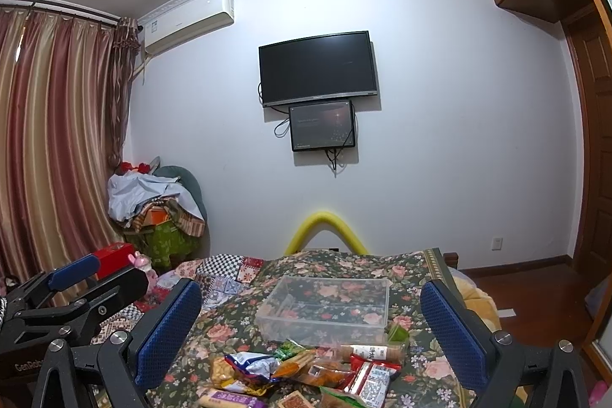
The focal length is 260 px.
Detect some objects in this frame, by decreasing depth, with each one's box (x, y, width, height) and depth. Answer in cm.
yellow foam tube: [285, 211, 83, 44]; 171.0 cm
wall-mounted black television: [259, 31, 119, 76]; 141.1 cm
clear plastic bin: [255, 275, 136, 71]; 59.4 cm

